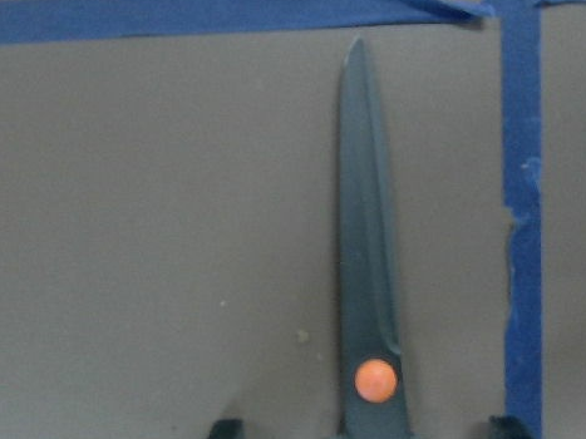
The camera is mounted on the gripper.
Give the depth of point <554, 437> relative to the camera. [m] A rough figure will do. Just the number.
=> 0.15
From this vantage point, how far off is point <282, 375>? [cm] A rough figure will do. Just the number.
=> 15
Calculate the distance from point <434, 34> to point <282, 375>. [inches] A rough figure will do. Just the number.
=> 4
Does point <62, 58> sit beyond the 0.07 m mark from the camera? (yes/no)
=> Yes
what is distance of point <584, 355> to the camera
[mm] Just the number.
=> 148
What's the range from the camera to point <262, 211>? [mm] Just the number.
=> 145
